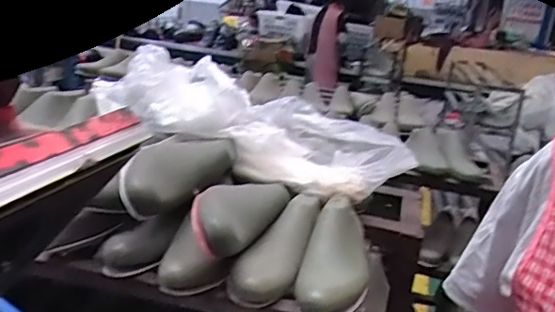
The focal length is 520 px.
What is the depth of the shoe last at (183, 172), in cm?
75.8
